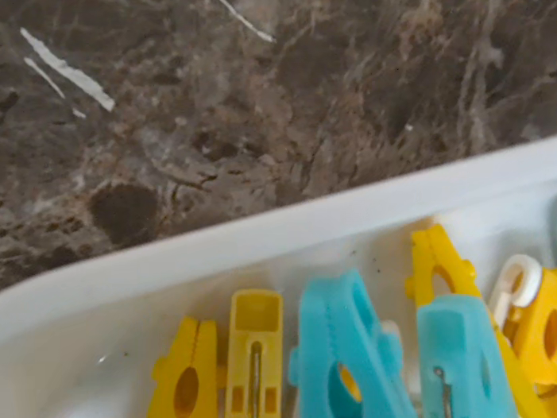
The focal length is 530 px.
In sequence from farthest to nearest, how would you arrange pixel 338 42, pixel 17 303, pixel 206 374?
pixel 338 42, pixel 206 374, pixel 17 303

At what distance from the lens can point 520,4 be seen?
146 millimetres

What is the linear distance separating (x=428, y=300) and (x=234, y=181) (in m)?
0.055

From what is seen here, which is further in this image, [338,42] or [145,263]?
[338,42]

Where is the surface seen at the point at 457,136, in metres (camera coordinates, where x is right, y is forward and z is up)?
(0.048, 0.143, 0.018)

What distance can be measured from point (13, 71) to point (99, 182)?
0.101ft

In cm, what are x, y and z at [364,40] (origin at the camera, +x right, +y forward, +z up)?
(2.3, 14.1, 4.0)

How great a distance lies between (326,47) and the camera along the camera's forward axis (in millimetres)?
140

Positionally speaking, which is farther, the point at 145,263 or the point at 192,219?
the point at 192,219

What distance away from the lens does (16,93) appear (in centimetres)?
13.3

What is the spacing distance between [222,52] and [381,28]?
0.042 m

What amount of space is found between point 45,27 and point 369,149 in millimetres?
83

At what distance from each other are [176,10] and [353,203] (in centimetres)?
8.6

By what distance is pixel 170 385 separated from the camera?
0.119 metres

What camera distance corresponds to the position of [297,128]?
139 mm

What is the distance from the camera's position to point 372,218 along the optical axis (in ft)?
0.237

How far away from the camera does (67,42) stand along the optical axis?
13.4 centimetres

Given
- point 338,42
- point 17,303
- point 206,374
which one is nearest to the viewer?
point 17,303

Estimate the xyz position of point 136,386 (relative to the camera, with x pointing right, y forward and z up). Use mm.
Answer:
(-34, 130, -41)

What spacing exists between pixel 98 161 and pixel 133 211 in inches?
0.55

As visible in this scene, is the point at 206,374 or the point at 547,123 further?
the point at 547,123

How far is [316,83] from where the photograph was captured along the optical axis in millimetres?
140

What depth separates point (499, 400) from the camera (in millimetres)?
108
